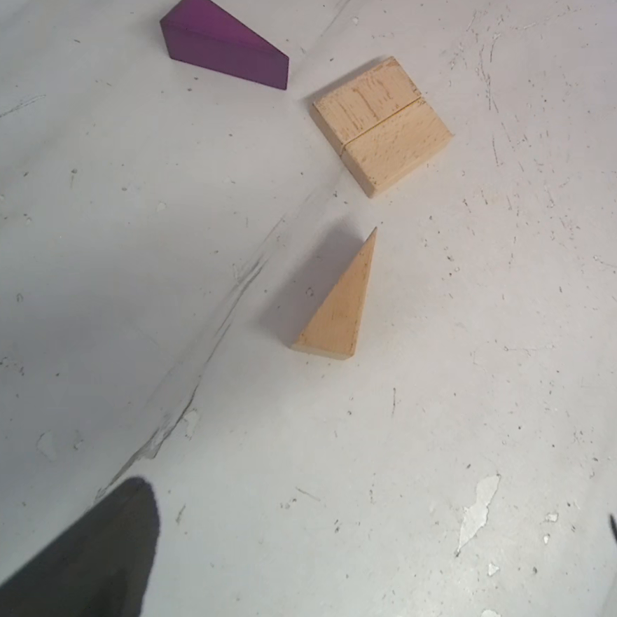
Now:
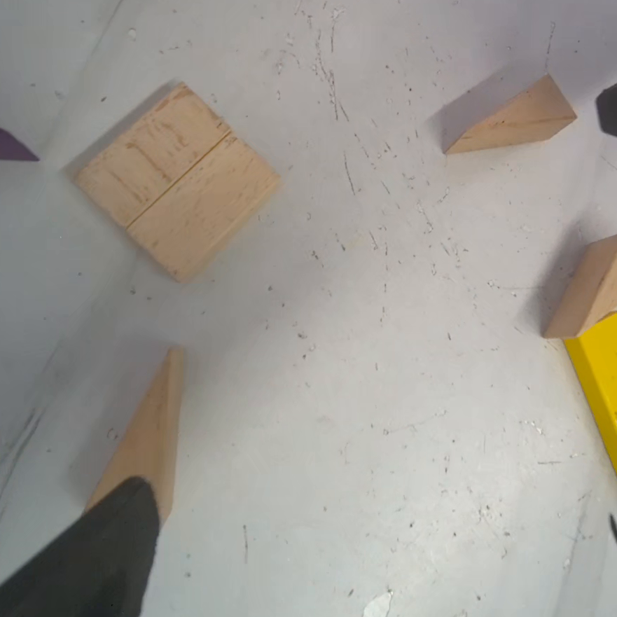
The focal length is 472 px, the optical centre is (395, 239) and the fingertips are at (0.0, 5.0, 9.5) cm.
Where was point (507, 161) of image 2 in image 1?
[615, 169]
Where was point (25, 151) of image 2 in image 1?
[284, 79]
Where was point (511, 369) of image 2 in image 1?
[607, 328]
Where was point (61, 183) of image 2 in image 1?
[298, 108]
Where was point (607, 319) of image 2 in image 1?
out of view
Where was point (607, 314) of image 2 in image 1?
out of view
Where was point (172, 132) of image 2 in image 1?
[383, 87]
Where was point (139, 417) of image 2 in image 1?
[340, 284]
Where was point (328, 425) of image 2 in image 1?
[463, 331]
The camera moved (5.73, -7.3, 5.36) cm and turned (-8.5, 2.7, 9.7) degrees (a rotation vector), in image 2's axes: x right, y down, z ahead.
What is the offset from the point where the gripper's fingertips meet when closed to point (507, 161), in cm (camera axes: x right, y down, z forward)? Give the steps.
Match in image 1: (615, 169)
Lens distortion: small
Corrected for the turn = (615, 169) rotated by (8.5, -2.7, -9.7) degrees = (576, 62)
Disparity in y = 62 - 161 = -99 px
Pixels from centre = 62 - 239 = -177 px
Depth = (focal length * move down - pixels from centre * move ahead) / disparity = (472 * (-7.3) - (-177) * 5.36) / (-99) = (-3445.6 - (-948.72)) / (-99) = -2496.88 / (-99) = 25.2 cm
Right of the camera ~ 6.0 cm
Down from the camera ~ -3.9 cm
Offset = (right, down, depth) - fingertips = (6.0, -3.9, 25.2) - (0.0, 5.0, 9.5) = (6.0, -8.9, 15.7) cm
Is that point where the fingertips would close? no
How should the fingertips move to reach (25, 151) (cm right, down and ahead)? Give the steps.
Match in image 1: (284, 79)
Lens distortion: small
Corrected for the turn = (284, 79) rotated by (8.5, -2.7, -9.7) degrees = (219, 19)
Disparity in x = 219 - 25 = 194 px
Pixels from centre = 219 - 395 = -176 px
Depth = (focal length * move right - pixels from centre * move ahead) / disparity = (472 * 5.73 - (-176) * 5.36) / 194 = (2704.56 - (-943.36)) / 194 = 3647.92 / 194 = 18.8 cm
Right of the camera ~ -14.7 cm
Down from the camera ~ -3.3 cm
Offset = (right, down, depth) - fingertips = (-14.7, -3.3, 18.8) - (0.0, 5.0, 9.5) = (-14.7, -8.3, 9.3) cm
Is that point where the fingertips would close? no
